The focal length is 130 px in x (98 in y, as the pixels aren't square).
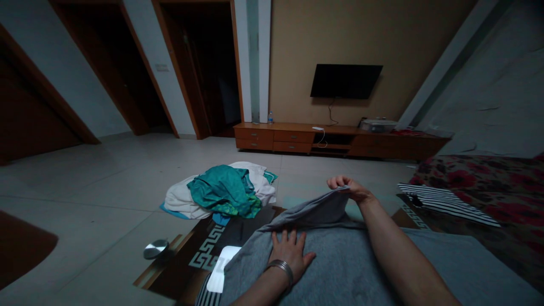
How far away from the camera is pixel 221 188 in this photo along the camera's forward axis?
0.50m

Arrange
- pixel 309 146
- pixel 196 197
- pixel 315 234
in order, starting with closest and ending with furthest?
pixel 315 234 → pixel 196 197 → pixel 309 146

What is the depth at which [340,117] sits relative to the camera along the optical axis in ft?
6.24

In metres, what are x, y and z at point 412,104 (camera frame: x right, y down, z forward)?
(1.734, -0.885, 1.651)

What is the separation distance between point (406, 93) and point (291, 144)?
1.60 m

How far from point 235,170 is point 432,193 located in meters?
0.91

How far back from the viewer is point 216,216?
0.45 meters

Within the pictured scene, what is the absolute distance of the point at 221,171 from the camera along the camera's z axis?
1.828 ft

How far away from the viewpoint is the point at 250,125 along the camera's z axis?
6.802 feet

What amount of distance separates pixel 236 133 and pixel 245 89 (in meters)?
0.78

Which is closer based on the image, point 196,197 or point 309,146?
point 196,197

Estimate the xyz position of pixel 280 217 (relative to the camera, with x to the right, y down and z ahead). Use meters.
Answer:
(0.020, 0.239, 0.395)

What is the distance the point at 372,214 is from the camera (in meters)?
0.34

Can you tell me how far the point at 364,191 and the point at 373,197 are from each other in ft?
0.12

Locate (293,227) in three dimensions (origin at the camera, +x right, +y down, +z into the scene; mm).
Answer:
(60, 286, 409)

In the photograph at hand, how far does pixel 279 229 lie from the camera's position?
0.41 metres

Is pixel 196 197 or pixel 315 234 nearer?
pixel 315 234

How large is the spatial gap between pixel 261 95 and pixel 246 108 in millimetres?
311

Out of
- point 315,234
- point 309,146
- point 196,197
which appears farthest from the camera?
point 309,146

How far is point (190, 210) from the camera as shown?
45.8 cm

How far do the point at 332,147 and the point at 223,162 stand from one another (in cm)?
143.5

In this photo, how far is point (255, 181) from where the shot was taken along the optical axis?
1.847 ft
